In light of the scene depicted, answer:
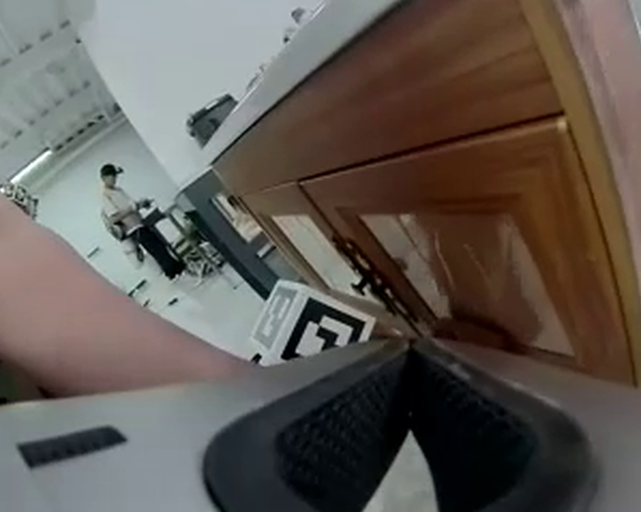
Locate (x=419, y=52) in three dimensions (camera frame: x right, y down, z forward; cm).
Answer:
(4.2, -9.2, 12.3)

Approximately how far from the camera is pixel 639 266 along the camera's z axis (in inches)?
4.68

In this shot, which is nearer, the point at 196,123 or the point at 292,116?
the point at 292,116

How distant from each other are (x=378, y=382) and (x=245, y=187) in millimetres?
455

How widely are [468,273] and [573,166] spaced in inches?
5.63

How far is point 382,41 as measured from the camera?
0.438ft

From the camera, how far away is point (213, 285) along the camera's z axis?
9.409 ft

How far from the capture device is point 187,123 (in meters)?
3.045

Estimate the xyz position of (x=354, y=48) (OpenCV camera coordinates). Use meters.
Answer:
(0.014, -0.109, 0.149)

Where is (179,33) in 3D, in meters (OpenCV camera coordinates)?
(-1.687, -2.301, 3.034)

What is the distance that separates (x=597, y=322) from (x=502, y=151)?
0.467ft

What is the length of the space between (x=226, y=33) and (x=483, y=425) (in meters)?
4.284

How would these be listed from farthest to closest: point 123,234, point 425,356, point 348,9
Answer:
point 123,234 > point 348,9 > point 425,356

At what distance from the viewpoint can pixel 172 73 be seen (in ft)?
9.949

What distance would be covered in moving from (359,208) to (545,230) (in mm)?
170

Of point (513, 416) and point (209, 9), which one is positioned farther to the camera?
point (209, 9)

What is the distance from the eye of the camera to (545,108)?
9.9 centimetres

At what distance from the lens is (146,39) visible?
2.869 metres

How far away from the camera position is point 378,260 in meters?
0.344

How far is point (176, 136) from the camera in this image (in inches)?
121.75

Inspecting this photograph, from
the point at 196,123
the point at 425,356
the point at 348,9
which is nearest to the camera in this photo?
the point at 425,356

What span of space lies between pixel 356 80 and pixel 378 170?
2.73 inches

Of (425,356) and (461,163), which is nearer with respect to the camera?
(425,356)
